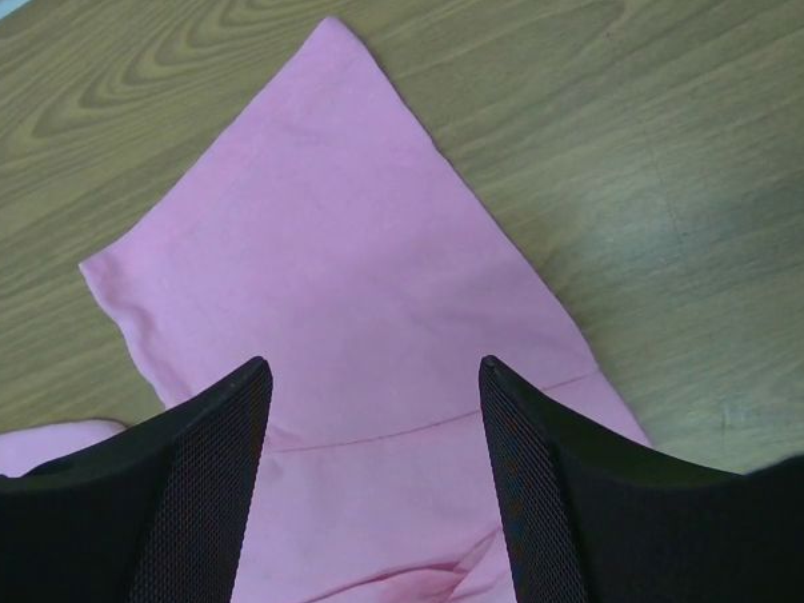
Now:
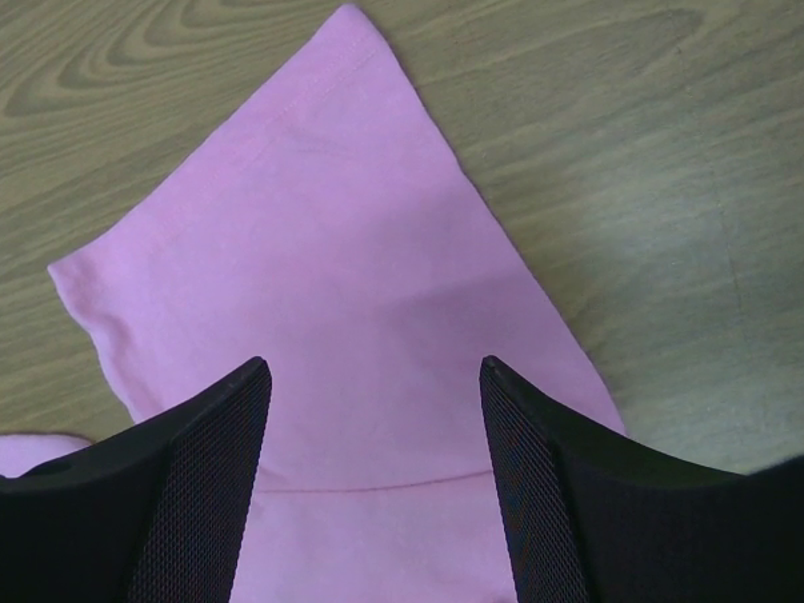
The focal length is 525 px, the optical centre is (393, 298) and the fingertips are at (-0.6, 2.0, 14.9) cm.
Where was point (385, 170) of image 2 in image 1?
[371, 154]
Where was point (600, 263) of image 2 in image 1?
[560, 217]
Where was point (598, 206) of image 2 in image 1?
[553, 168]
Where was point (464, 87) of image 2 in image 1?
[433, 78]
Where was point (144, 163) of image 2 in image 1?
[159, 167]
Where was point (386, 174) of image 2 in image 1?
[372, 157]
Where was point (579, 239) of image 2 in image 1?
[539, 198]
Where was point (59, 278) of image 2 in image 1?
[89, 274]
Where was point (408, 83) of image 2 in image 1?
[386, 79]
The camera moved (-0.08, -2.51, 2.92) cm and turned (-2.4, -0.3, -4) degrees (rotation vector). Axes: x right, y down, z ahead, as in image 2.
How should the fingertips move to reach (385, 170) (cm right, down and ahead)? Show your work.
Match in image 1: (371, 154)
Lens distortion: small
With the camera's turn undone = (371, 154) rotated by (2.4, 0.3, 4) degrees = (384, 129)
Disparity in y = 129 - 170 = -41 px
Pixels from centre = 129 - 298 = -169 px
Depth = (focal length * move down - pixels from centre * move ahead) / disparity = (525 * (-2.51) - (-169) * 2.92) / (-41) = (-1317.75 - (-493.48)) / (-41) = -824.27 / (-41) = 20.1 cm
Right of the camera = (x - centre x) * depth / focal length = (385 - 393) * 20.1 / 525 = -0.3 cm
Down from the camera = (y - centre y) * depth / focal length = (170 - 298) * 20.1 / 525 = -4.9 cm
From the fingertips = (right, down, depth) - fingertips = (-0.3, -4.9, 20.1) - (-0.6, 2.0, 14.9) = (0.3, -6.9, 5.2) cm
Between the fingers? no
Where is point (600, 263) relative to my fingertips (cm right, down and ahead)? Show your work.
Match in image 1: (560, 217)
Lens distortion: small
With the camera's turn undone = (560, 217) rotated by (2.4, 0.3, 4) degrees = (570, 206)
Disparity in y = 206 - 263 = -57 px
Pixels from centre = 206 - 298 = -92 px
Depth = (focal length * move down - pixels from centre * move ahead) / disparity = (525 * (-2.51) - (-92) * 2.92) / (-57) = (-1317.75 - (-268.64)) / (-57) = -1049.11 / (-57) = 18.4 cm
Right of the camera = (x - centre x) * depth / focal length = (600 - 393) * 18.4 / 525 = 7.3 cm
Down from the camera = (y - centre y) * depth / focal length = (263 - 298) * 18.4 / 525 = -1.2 cm
From the fingertips = (right, down, depth) - fingertips = (7.3, -1.2, 18.4) - (-0.6, 2.0, 14.9) = (7.9, -3.2, 3.5) cm
Between the fingers? no
